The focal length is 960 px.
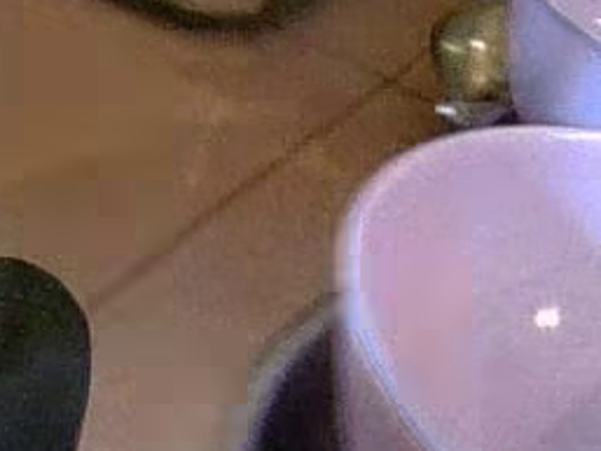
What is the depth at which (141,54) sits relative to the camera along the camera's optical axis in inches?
12.24

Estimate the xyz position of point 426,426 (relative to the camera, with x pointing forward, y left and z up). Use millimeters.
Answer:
(109, -15, -23)

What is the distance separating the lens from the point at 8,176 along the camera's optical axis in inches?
9.61

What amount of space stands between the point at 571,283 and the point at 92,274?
0.11 meters

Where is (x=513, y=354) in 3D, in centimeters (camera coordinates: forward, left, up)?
(18.2, -4.1, -2.5)

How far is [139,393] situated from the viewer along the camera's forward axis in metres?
0.20

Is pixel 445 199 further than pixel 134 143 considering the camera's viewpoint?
No

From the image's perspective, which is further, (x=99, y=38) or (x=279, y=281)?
(x=99, y=38)

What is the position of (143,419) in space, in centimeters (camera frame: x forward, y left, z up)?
(18.8, 3.1, -3.9)

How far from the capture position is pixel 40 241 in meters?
0.23

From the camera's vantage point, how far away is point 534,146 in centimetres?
18.8

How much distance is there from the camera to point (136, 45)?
1.031 ft

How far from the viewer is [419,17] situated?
0.39 meters

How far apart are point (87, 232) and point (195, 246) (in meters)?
0.03

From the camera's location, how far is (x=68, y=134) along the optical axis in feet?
0.87

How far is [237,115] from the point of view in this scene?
29.5cm

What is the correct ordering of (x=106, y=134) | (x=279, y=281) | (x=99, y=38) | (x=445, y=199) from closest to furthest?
(x=445, y=199)
(x=279, y=281)
(x=106, y=134)
(x=99, y=38)

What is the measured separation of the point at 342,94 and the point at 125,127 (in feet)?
0.27

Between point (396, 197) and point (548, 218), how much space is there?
43 millimetres

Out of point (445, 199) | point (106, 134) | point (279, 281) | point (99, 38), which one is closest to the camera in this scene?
point (445, 199)

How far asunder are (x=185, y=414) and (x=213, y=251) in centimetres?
5.8

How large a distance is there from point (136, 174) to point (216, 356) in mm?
70
